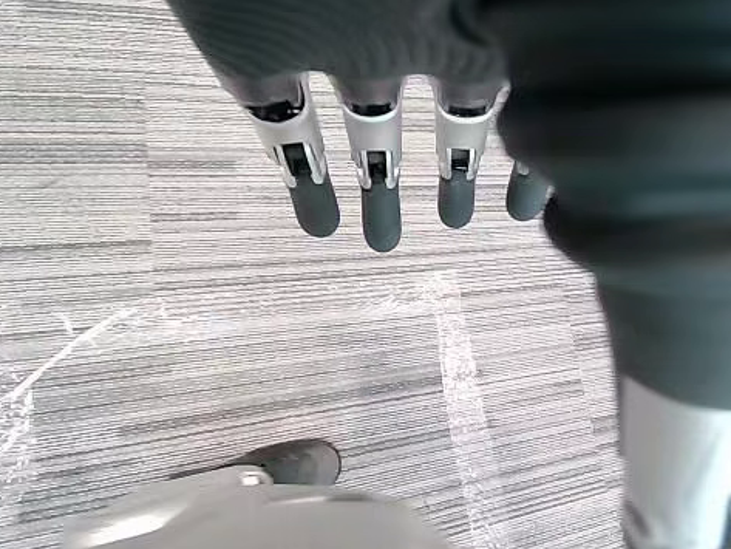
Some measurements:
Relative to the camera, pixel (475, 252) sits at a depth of 24.6 inches.
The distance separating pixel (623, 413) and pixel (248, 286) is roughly 20.2 inches.
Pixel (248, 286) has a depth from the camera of 21.6 inches.
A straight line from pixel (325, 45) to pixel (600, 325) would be 26.6 inches long.
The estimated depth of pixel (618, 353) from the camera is 2.4 inches.
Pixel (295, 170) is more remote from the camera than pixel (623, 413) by 3.3 inches.
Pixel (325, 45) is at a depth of 3.2 inches.
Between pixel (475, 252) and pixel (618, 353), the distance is 22.7 inches.
